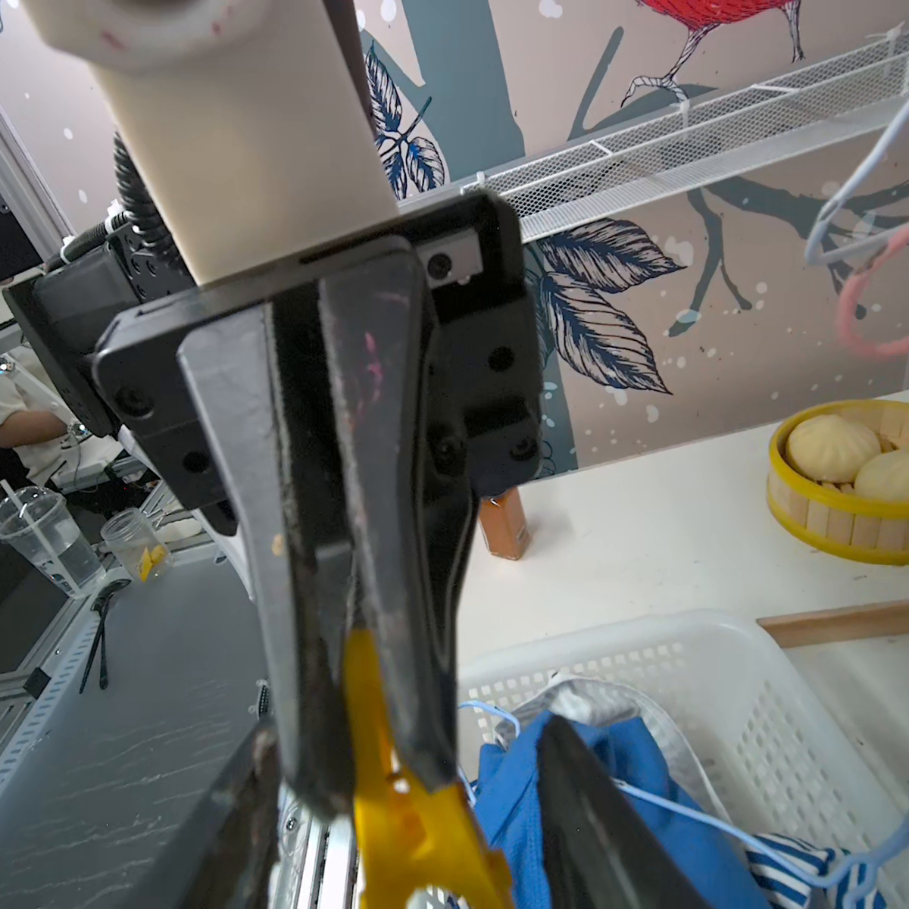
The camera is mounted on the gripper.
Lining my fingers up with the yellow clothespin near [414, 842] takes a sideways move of 0.1 centimeters to the right.
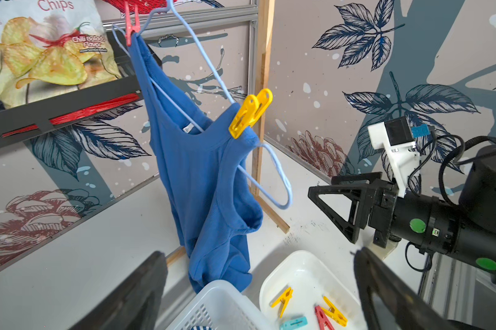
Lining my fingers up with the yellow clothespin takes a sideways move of 0.5 centimeters to the left.
